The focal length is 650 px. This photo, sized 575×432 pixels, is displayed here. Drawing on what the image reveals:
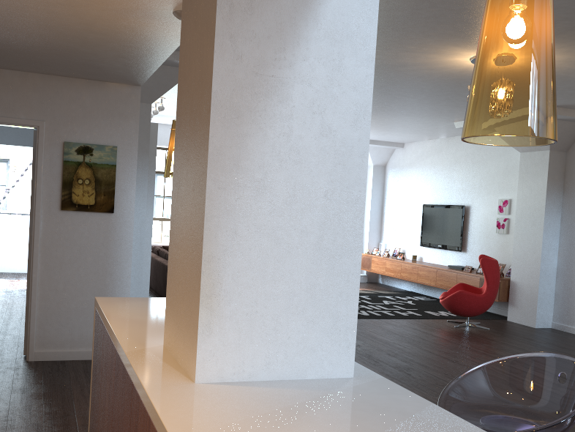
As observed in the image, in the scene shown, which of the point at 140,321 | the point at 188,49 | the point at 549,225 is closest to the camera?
the point at 188,49

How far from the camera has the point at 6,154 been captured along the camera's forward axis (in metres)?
26.5

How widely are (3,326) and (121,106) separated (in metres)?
2.95

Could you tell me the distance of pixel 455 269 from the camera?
11.2 meters

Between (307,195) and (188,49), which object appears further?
(188,49)

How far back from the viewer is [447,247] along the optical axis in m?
11.8

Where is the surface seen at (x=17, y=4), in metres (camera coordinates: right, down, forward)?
(-1.49, -1.16, 3.62)

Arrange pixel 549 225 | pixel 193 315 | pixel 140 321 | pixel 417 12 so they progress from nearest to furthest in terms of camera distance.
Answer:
pixel 193 315, pixel 140 321, pixel 417 12, pixel 549 225

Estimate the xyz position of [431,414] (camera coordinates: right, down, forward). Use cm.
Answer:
(45, 62, 200)

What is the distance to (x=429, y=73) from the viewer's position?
690 centimetres

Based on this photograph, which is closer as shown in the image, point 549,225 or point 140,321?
point 140,321

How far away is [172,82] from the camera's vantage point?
7.07 m

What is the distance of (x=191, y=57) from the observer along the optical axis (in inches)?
98.6

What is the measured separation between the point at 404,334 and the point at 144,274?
3.31m

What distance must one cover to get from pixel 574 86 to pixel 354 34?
5598mm

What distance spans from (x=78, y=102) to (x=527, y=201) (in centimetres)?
666

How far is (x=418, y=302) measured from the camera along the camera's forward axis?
36.7 feet

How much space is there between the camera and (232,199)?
7.25 feet

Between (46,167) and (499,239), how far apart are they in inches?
293

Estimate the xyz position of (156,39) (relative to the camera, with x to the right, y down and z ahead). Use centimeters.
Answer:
(-84, -113, 418)

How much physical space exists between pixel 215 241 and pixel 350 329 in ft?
2.00

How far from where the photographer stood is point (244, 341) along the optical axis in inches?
88.1

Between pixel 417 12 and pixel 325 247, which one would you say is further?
pixel 417 12
